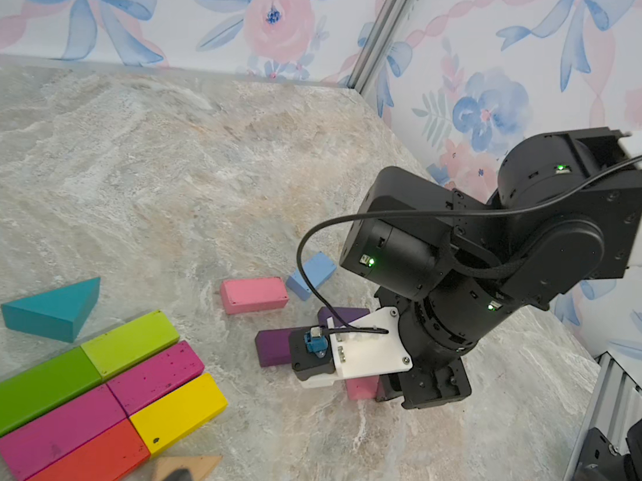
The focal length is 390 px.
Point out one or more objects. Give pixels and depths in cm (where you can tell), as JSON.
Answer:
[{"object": "tan triangle block", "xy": [191, 466]}, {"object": "light blue brick", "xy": [313, 275]}, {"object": "pink brick", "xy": [255, 295], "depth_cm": 39.6}, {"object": "teal triangle block", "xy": [52, 309], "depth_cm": 30.6}]

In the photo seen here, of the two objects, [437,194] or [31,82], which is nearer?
[437,194]

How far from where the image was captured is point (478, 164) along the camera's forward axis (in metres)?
0.735

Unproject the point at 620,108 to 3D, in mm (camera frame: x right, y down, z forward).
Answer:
(470, -195, 552)

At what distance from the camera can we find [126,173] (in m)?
0.451

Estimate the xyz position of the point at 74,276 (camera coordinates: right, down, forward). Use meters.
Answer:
(-0.198, 0.029, 0.360)

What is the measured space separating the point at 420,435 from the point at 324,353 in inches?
6.57

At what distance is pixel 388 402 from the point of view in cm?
39.3

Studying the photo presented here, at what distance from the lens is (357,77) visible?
2.843 ft

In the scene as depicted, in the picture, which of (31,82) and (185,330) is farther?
(31,82)

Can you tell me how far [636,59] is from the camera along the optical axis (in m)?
0.526

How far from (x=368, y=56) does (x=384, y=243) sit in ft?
2.330

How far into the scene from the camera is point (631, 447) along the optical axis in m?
0.362

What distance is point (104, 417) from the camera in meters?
0.286

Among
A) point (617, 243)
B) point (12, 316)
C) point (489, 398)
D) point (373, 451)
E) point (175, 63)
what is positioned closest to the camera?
point (617, 243)

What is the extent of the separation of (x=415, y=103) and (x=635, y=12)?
391 mm

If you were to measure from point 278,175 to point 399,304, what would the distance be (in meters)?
0.290

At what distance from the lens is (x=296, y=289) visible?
43.5cm
